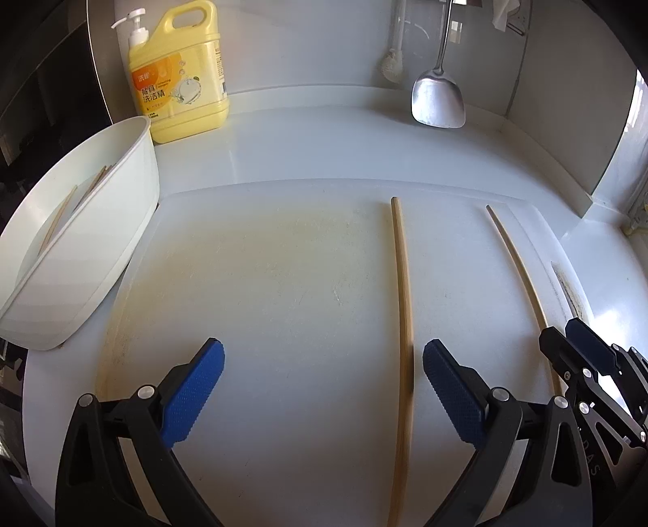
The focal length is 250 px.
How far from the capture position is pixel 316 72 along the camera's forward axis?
0.308m

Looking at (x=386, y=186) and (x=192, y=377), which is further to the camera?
(x=386, y=186)

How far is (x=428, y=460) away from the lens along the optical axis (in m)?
0.082

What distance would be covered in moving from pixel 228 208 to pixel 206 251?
0.043 metres

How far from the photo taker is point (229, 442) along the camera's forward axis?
0.292 ft

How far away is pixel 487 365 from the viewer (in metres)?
0.108

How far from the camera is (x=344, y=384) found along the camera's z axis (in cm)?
10.7

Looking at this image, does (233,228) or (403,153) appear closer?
(233,228)

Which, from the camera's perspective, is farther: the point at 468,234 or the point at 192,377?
the point at 468,234

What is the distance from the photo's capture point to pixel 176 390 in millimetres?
65

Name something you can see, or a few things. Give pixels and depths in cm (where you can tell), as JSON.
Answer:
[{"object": "brush", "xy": [395, 61]}, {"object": "white basin", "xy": [81, 243]}, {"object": "white cutting board", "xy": [283, 283], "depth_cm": 13.9}, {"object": "yellow dish soap bottle", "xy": [180, 77]}, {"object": "metal spatula", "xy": [438, 97], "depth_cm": 27.3}]

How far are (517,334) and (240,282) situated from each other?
6.92 inches

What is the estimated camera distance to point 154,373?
0.344ft

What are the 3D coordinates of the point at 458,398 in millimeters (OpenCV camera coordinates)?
(47, 45, 70)

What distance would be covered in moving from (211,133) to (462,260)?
355mm

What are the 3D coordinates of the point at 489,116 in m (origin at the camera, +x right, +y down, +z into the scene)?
(0.336, -0.314, 0.349)

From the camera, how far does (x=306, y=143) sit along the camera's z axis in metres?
0.257

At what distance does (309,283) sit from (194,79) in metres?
0.327
